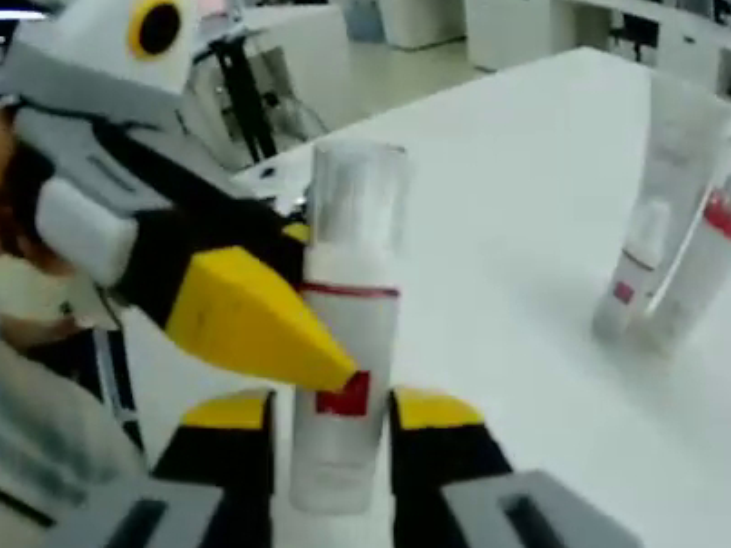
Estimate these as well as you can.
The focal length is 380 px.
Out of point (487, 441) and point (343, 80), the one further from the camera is point (343, 80).
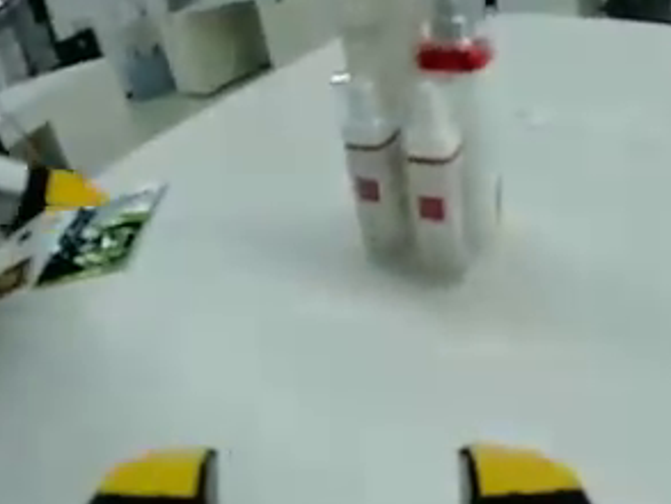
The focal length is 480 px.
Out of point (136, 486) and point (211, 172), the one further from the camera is point (211, 172).
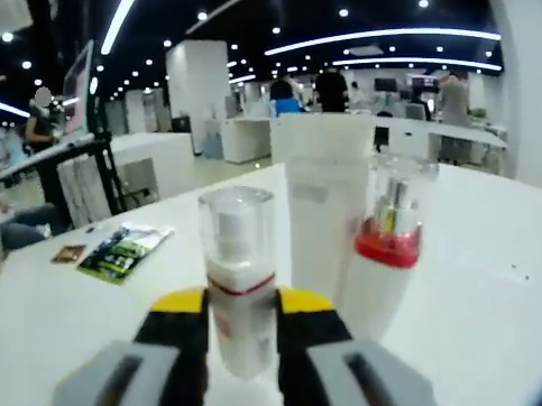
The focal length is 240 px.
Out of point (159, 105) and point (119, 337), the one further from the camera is point (159, 105).
